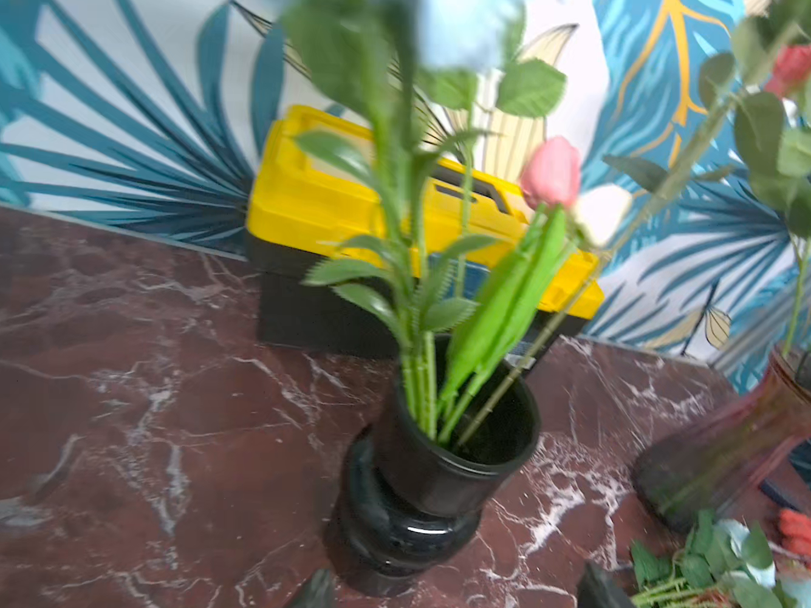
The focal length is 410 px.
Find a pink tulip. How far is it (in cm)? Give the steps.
Pixel: (551, 176)
Edges: (522, 172), (579, 172)
Span in the image = 579 − 522 = 57 px
True span ≈ 3.6 cm
Distance from the camera = focal length × true span ÷ span in the image = 410 × 3.6 ÷ 57 = 25.9 cm
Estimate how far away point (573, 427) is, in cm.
53.8
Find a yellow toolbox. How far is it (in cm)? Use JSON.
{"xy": [313, 206], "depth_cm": 32.5}
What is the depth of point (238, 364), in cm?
39.6
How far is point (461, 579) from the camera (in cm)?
34.8
